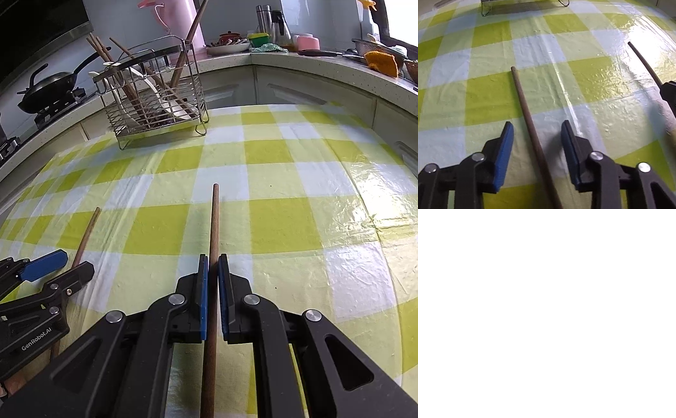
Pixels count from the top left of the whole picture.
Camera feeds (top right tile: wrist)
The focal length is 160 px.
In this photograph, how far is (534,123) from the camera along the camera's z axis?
0.139 m

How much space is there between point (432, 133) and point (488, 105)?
0.065m

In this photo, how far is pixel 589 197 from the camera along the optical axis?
106 mm

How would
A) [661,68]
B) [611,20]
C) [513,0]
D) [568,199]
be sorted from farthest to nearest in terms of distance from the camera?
[611,20] > [513,0] > [661,68] > [568,199]

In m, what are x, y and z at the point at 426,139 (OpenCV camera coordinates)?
(-0.114, 0.038, 0.122)

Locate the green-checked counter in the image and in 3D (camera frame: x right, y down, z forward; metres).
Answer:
(432, 71), at (-0.148, -0.039, 0.169)

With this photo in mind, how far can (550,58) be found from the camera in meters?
0.181

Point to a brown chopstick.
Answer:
[530, 124]

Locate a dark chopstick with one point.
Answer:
(648, 69)

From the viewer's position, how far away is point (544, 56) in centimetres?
18.2

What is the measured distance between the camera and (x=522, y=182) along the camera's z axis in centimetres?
11.1

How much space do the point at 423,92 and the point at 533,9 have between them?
0.733 ft

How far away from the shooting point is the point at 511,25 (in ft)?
0.729

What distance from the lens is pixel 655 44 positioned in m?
0.213

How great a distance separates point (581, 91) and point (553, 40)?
8.6 centimetres

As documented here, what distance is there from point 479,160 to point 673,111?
7.04 inches

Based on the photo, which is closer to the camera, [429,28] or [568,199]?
[568,199]

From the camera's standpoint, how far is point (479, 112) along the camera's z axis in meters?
0.142

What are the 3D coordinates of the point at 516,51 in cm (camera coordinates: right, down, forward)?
(-3.6, -6.4, 18.8)

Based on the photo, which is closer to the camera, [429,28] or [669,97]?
[669,97]
